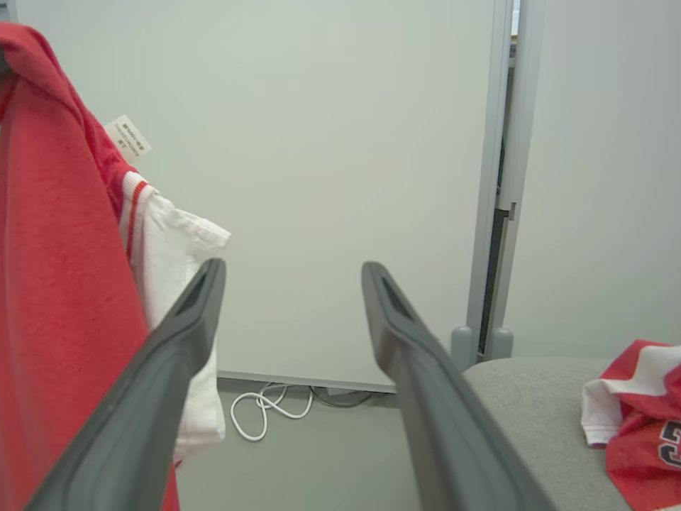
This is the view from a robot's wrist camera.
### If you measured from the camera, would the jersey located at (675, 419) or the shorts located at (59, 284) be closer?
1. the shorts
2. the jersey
1

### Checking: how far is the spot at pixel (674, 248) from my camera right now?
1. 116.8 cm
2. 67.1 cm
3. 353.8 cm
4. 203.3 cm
2

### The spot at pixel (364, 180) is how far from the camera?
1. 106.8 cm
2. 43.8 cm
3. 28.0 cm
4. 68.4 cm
4

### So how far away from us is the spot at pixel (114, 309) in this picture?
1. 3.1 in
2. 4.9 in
2

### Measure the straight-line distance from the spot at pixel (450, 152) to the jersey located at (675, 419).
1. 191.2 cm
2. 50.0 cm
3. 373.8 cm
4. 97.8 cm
2

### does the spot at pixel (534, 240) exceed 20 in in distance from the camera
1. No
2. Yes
2

